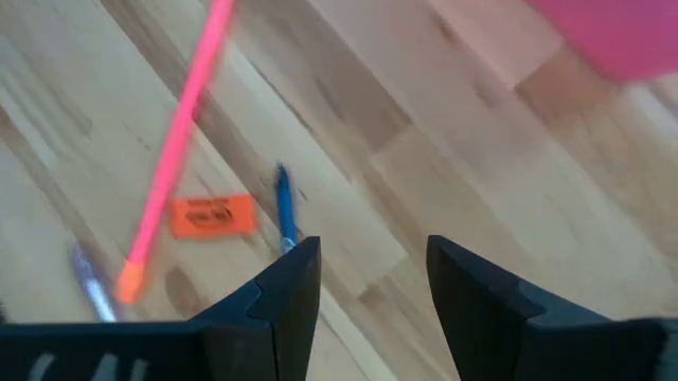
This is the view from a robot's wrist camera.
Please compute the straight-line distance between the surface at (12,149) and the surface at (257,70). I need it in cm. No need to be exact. 16 centimeters
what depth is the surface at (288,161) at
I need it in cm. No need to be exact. 18 centimeters
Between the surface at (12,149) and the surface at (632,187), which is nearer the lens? The surface at (632,187)
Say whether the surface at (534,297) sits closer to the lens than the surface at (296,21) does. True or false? True
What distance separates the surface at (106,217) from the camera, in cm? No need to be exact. 20 centimeters
